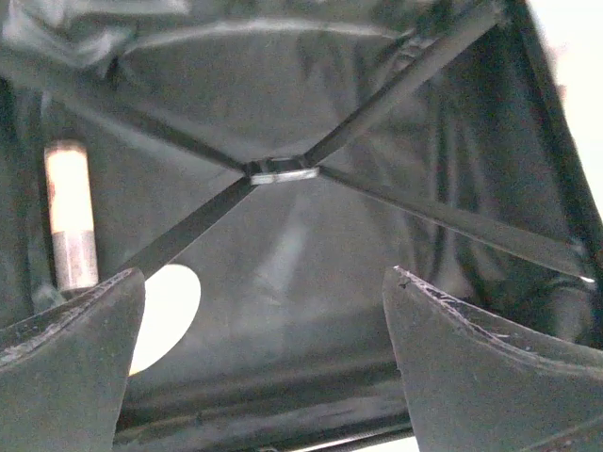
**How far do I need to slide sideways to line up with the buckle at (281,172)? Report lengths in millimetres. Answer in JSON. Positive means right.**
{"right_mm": 11}

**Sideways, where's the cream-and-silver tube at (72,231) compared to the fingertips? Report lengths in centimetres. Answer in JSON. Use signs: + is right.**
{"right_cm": -15.1}

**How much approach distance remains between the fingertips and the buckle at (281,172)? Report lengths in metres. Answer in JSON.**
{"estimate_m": 0.117}

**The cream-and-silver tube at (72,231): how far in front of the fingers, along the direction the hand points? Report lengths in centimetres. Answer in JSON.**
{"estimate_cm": 11.8}

